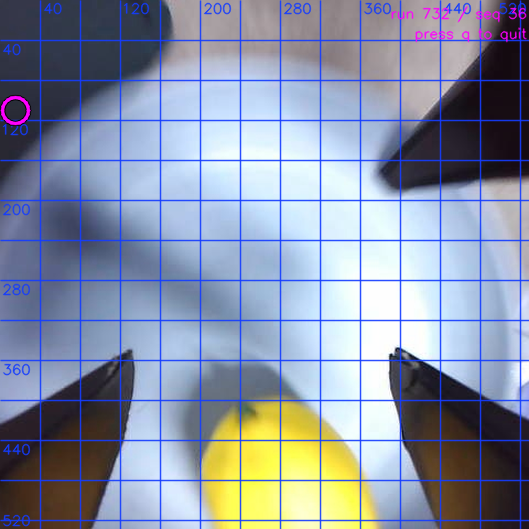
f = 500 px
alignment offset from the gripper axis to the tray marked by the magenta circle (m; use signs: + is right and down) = (-0.146, -0.053)
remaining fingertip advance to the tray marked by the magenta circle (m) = 0.202
